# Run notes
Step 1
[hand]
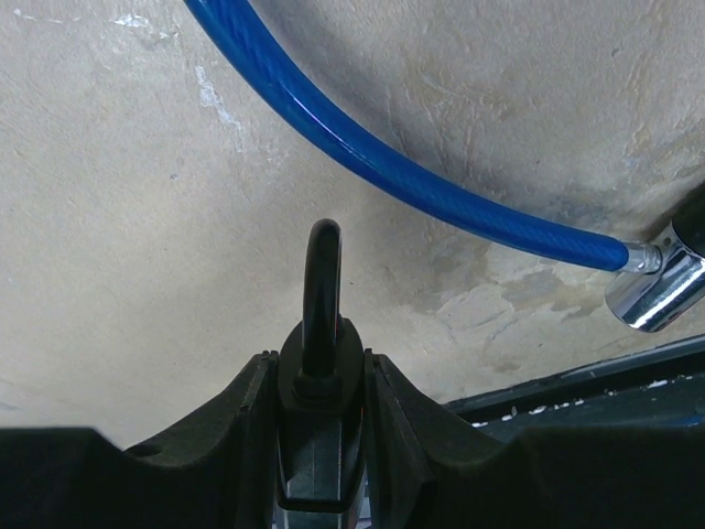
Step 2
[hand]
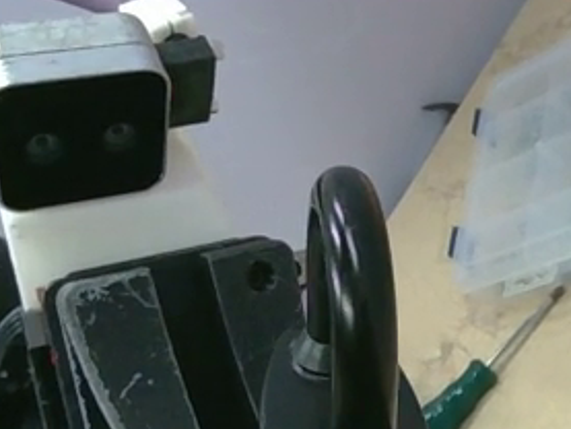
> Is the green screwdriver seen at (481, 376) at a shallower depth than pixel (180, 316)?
Nope
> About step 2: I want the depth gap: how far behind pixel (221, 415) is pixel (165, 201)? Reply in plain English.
Close to 3.2 centimeters.
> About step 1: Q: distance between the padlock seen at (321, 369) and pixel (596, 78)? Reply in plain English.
10.8 centimeters
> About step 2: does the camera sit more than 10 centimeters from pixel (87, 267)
Yep
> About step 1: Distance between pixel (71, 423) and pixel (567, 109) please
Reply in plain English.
About 40.3 centimeters.
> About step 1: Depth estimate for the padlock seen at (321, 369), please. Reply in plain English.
Approximately 12.0 centimeters.
